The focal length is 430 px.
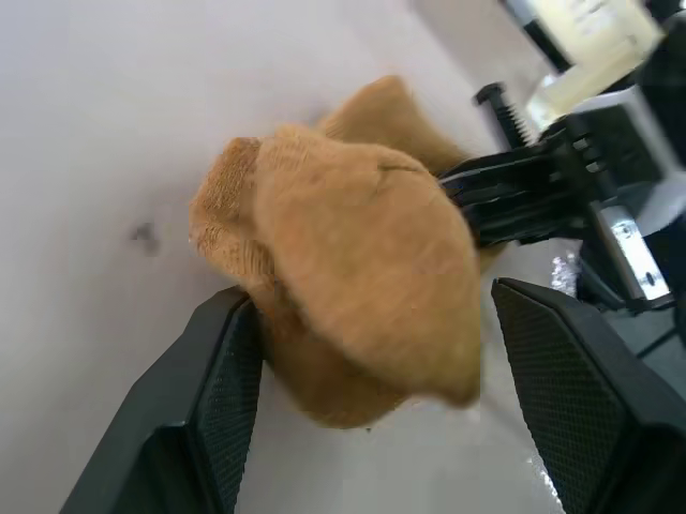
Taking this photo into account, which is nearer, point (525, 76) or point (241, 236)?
point (241, 236)

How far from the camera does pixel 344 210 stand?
8.4 cm

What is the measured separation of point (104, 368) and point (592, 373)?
8.6cm

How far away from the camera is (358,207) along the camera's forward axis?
85 millimetres

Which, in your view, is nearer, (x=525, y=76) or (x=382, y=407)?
(x=382, y=407)

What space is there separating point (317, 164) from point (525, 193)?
102 mm

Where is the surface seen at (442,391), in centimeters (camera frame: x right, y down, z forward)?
(1.8, 2.4, 7.7)

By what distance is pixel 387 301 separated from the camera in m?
0.08

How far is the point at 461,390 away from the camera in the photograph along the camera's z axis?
7.7 cm

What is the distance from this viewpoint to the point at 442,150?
0.16m

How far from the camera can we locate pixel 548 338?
77mm

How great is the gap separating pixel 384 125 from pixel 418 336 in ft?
0.31

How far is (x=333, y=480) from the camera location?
9.4 cm

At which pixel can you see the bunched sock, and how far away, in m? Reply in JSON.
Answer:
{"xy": [364, 278], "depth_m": 0.079}

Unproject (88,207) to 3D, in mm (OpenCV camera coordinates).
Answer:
(-58, -12, 95)

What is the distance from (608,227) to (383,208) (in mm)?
108

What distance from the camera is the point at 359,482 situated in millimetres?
100

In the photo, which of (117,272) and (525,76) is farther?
(525,76)
